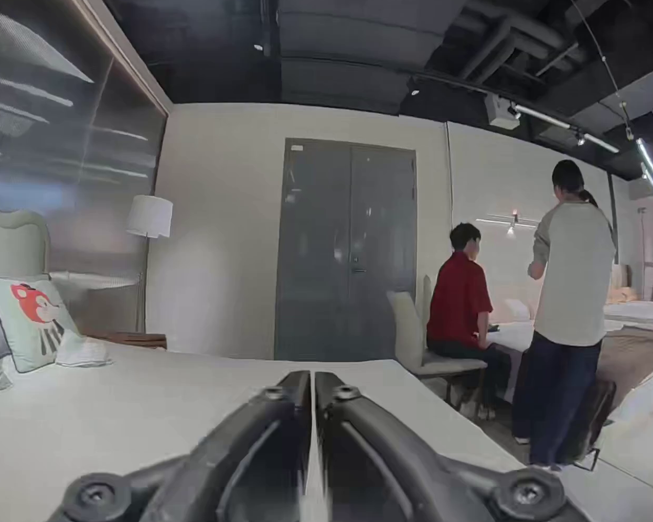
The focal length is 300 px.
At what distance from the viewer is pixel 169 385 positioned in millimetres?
855

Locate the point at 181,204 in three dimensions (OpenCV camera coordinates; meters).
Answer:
(-1.460, -0.563, 2.732)

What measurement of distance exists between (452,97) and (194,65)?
3.202m

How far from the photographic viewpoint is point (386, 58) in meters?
2.140

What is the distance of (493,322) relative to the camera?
2466mm

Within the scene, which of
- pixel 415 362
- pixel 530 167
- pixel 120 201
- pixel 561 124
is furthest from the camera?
pixel 530 167

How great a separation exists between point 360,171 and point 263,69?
162.4 cm

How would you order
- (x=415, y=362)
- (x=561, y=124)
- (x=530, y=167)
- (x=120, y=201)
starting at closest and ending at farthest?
(x=415, y=362) < (x=120, y=201) < (x=561, y=124) < (x=530, y=167)

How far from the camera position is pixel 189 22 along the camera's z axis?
2.300 m

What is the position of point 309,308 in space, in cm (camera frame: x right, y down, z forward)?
(-16.7, 46.8, 287.6)

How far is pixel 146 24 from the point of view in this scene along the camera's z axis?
7.179 feet

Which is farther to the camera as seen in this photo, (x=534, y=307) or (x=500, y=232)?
(x=500, y=232)

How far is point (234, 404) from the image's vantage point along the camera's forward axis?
2.621ft

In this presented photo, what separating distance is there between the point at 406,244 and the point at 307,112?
1768 mm

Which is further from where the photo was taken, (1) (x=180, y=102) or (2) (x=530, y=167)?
(2) (x=530, y=167)

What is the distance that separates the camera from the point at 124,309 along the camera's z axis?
2212mm

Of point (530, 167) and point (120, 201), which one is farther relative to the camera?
point (530, 167)

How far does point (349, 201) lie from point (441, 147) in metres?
1.325

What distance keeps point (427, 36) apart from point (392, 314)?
2.565 m

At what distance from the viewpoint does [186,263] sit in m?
2.704

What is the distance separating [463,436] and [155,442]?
0.749 meters

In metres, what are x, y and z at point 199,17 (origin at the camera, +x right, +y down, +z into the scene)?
(-1.324, -2.574, 2.246)

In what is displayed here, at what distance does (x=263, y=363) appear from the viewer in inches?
48.77
